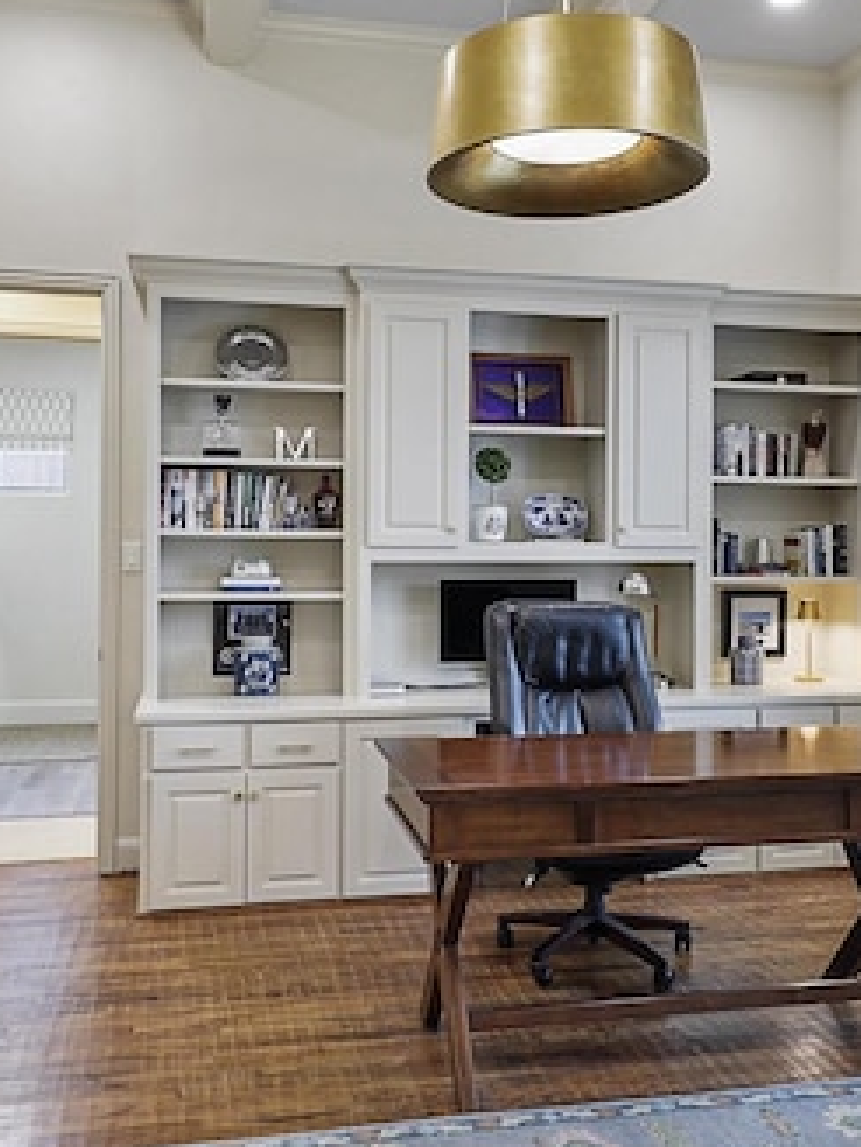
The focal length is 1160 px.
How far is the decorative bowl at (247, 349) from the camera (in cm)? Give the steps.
Endpoints: (214, 352), (289, 352)
Actual span ≈ 29.6 cm
Apparent span = 289 − 214 = 75 px
Distance = focal length × actual span / apparent span = 1160 × 29.6 / 75 = 457.8 cm
